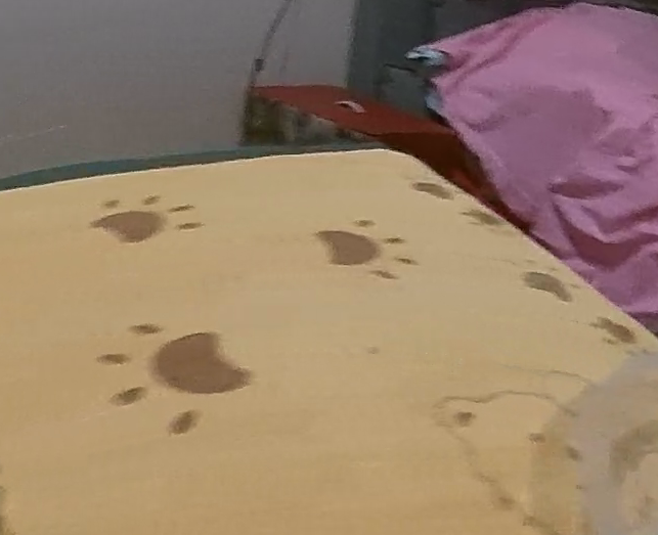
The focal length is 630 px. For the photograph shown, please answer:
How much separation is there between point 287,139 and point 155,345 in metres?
1.315

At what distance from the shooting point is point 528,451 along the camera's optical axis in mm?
246

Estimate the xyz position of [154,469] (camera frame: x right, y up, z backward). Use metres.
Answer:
(-0.062, -0.070, -0.209)

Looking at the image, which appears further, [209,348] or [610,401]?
[209,348]

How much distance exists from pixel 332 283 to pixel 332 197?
117 mm

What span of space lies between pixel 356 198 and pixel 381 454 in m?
0.242

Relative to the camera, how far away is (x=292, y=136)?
152.1cm

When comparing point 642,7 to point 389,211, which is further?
point 642,7

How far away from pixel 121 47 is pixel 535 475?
5.087 ft

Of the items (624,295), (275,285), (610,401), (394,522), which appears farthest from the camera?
(624,295)

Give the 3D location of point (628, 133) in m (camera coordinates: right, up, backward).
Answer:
(0.575, 0.290, -1.127)

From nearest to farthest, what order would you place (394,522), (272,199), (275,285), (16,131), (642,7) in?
1. (394,522)
2. (275,285)
3. (272,199)
4. (16,131)
5. (642,7)

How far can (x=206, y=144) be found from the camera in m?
1.725

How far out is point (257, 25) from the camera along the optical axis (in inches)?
64.99

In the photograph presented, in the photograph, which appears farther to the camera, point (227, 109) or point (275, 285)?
point (227, 109)

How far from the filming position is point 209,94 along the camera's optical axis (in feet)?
5.485

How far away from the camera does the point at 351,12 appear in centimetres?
176.5

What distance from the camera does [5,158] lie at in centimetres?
146.0

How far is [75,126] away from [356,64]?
808mm

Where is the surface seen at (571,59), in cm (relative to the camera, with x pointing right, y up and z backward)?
(57.2, 53.0, -140.3)

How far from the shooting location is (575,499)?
226 mm

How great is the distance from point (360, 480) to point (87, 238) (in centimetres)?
21.7

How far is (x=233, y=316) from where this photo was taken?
29.7cm
